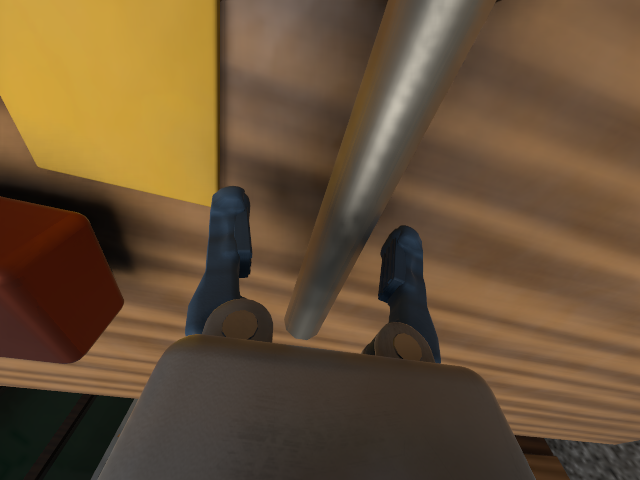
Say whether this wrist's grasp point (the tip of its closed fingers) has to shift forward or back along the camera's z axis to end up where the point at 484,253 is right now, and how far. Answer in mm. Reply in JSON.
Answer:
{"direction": "forward", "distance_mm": 55}

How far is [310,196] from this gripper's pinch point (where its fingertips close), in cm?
3.2

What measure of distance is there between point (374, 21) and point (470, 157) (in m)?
0.084

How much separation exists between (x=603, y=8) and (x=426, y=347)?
15.1 cm

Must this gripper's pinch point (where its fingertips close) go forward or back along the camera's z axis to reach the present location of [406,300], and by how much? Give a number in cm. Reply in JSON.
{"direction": "back", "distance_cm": 3.4}

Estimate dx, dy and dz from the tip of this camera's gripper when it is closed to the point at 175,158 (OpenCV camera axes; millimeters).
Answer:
(-80, -36, 4)

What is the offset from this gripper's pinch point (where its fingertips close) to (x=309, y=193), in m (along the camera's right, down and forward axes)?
(-0.007, -0.021, 0.024)

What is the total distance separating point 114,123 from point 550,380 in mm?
555

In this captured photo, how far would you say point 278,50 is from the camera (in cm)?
10.2

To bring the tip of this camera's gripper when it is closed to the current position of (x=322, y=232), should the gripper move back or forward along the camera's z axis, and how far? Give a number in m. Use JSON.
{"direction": "back", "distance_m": 0.023}

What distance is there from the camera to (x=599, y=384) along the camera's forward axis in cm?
34.1

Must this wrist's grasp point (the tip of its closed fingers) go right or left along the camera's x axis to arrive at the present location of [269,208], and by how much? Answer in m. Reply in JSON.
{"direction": "left", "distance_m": 0.034}

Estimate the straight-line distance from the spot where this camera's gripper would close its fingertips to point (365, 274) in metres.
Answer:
0.090

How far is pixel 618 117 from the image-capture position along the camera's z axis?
0.383 ft

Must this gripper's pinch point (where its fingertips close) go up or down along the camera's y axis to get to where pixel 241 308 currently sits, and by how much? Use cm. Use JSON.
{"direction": "down", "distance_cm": 2.9}

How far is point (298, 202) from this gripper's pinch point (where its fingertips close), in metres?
0.035

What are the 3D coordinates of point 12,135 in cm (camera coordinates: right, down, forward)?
(-16.9, -5.8, 12.7)

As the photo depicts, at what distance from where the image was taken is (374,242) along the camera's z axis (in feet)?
0.564

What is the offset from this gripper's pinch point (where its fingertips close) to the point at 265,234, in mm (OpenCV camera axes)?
(-40, 5, 46)

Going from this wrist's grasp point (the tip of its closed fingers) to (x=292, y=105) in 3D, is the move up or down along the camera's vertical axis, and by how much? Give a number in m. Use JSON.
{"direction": "up", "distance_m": 0.058}
